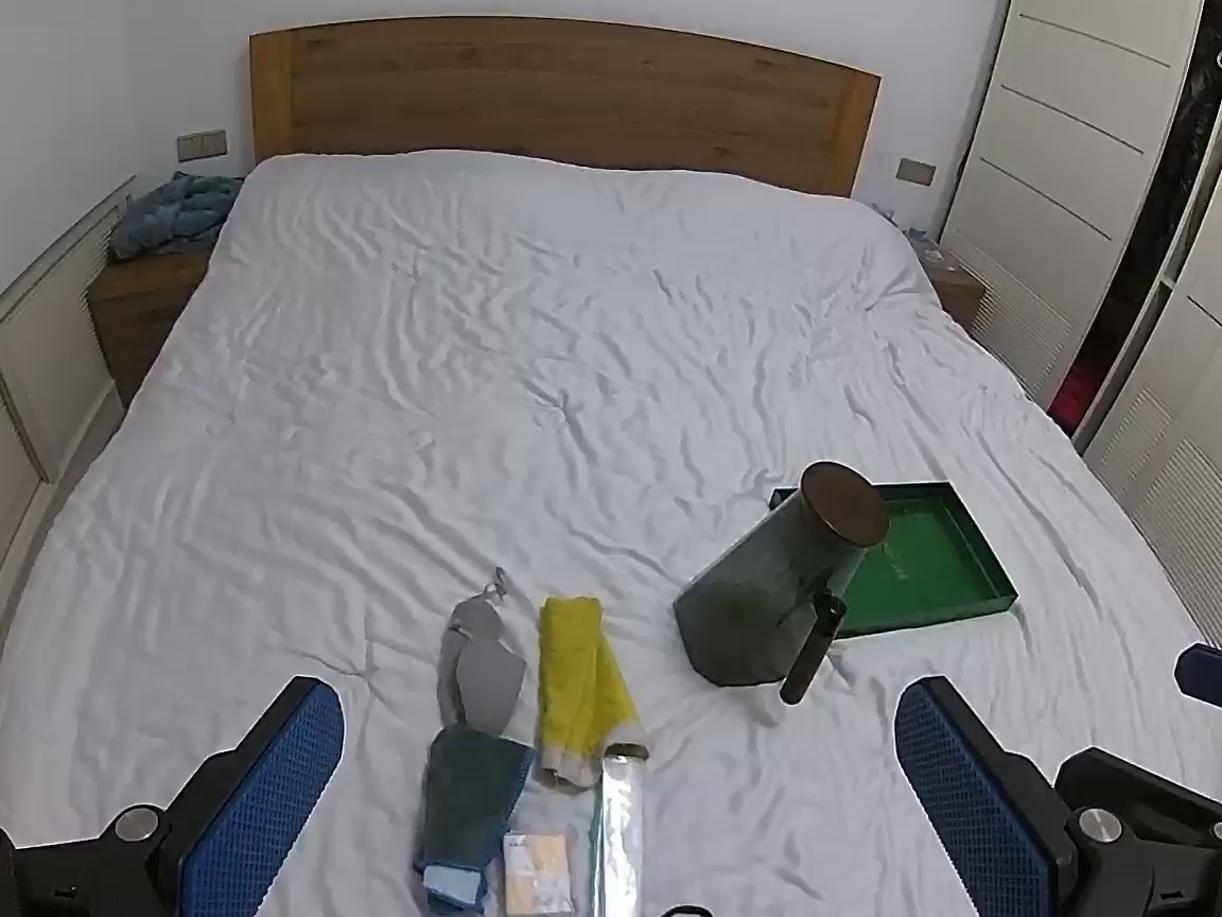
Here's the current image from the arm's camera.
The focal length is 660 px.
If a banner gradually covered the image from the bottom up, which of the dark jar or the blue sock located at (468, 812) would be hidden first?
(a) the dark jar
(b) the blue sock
(b)
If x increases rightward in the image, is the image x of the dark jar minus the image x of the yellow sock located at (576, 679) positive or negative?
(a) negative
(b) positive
(b)
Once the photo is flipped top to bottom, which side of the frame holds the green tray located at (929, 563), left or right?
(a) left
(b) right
(b)
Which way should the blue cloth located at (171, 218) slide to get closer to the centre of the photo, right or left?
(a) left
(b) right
(b)
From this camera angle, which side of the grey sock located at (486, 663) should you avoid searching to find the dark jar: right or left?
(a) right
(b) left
(b)
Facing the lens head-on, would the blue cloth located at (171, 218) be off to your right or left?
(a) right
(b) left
(a)
